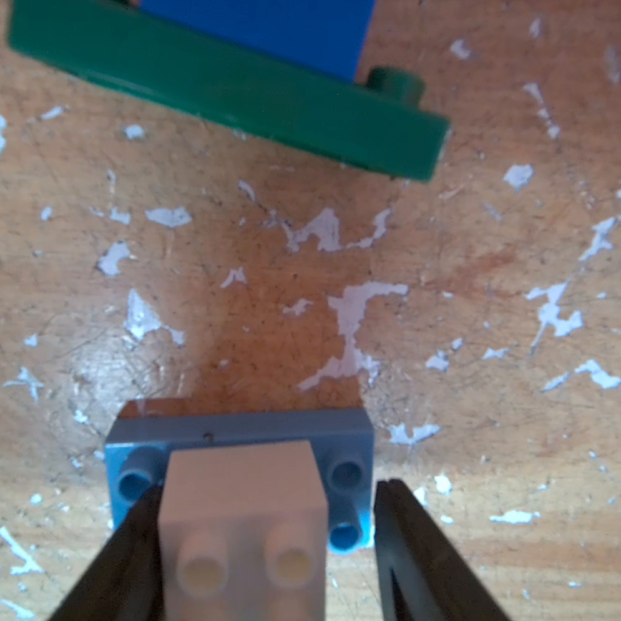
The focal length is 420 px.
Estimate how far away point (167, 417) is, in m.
0.104
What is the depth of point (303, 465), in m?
0.088
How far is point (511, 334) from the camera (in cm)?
10.6
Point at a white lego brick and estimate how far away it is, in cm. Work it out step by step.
Location: (244, 510)
Opposite edges: (161, 548), (325, 544)
Size in the image = sqrt((325 - 161)**2 + (548 - 544)**2) = 164 px
True size ~ 3.0 cm
Distance = focal length * true size / size in the image = 420 * 3.0 / 164 = 7.7 cm
